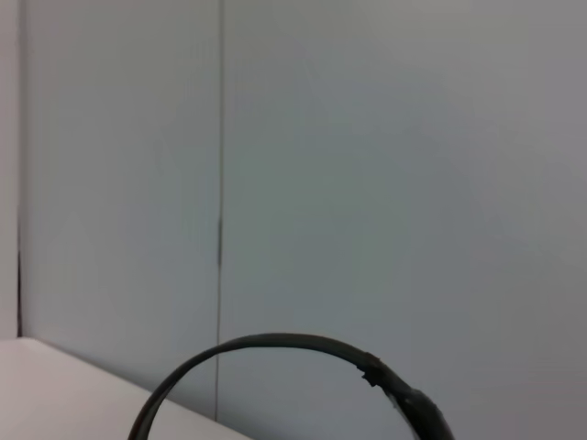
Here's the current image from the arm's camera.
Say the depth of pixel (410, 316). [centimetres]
Roughly 41.7 centimetres.
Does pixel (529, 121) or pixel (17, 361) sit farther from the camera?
Pixel (17, 361).
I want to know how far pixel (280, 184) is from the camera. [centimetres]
Roughly 49.0 centimetres.
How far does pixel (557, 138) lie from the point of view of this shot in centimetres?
Roughly 34.4 centimetres.
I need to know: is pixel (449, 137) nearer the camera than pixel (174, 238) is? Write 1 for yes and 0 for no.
1
